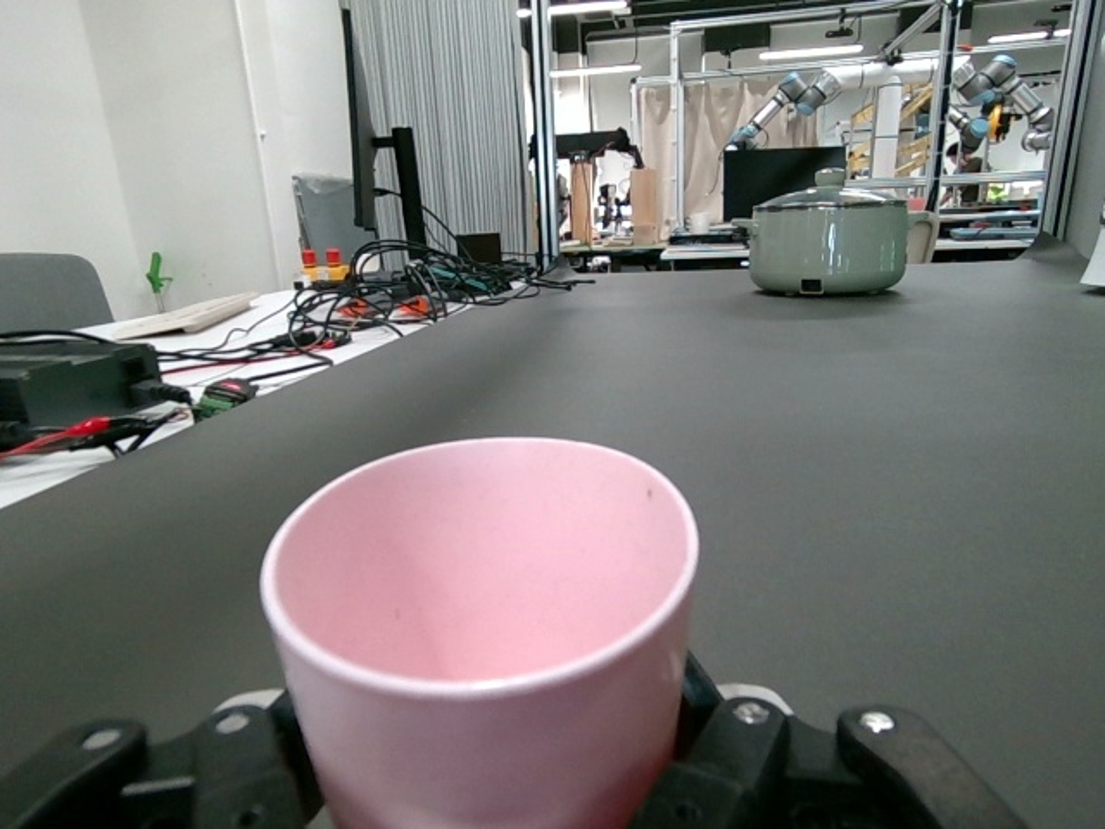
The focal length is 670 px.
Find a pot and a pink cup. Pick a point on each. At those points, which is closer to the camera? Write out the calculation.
Pot: pixel (831, 237), depth ≈ 100.7 cm
Pink cup: pixel (477, 600), depth ≈ 13.9 cm
Depths: 13.9 < 100.7
Closer: pink cup
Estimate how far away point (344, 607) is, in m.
0.118
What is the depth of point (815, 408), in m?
0.462
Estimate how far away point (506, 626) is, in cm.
14.1
